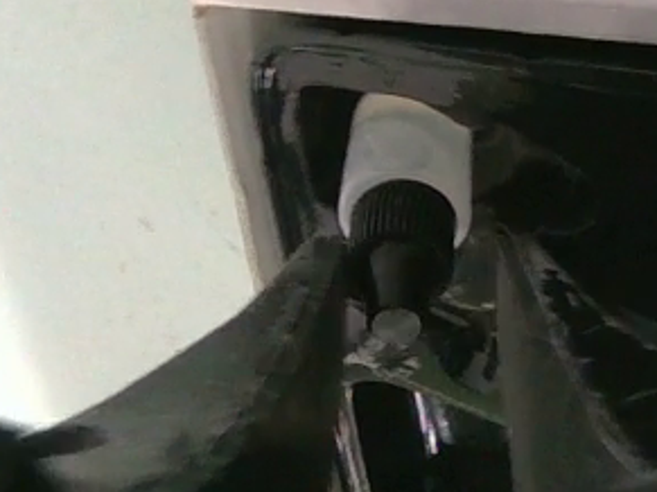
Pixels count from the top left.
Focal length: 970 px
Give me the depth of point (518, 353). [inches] 4.7 inches from the camera.
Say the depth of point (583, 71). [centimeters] Estimated at 12.3 centimeters.
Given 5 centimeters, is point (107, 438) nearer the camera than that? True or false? false
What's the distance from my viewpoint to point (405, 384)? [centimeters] Roughly 19.7 centimeters from the viewpoint.
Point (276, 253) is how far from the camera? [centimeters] Around 19.7 centimeters.
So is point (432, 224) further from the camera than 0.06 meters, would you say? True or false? true
